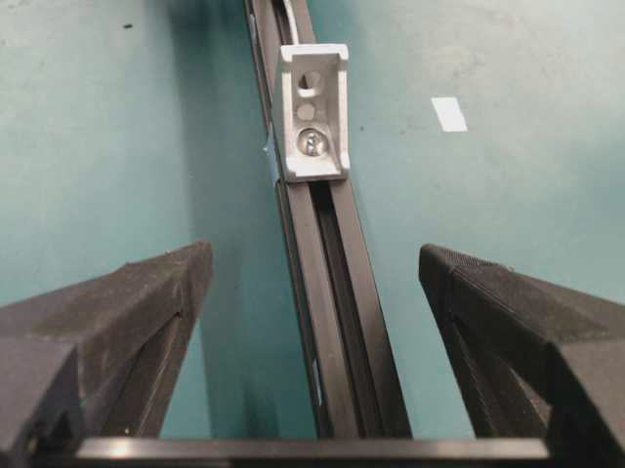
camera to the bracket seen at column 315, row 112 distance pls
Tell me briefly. Looking through the camera, the bracket seen at column 315, row 112 is about 0.184 m away.
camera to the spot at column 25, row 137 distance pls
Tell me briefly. Looking through the camera, the spot at column 25, row 137 is about 0.217 m away.
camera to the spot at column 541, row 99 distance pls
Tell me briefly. Looking through the camera, the spot at column 541, row 99 is about 0.260 m away.
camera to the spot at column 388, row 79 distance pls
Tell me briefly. Looking through the camera, the spot at column 388, row 79 is about 0.255 m away.
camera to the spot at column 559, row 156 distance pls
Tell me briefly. Looking through the camera, the spot at column 559, row 156 is about 0.244 m away.
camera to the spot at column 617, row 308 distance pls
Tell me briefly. Looking through the camera, the spot at column 617, row 308 is about 0.103 m away.
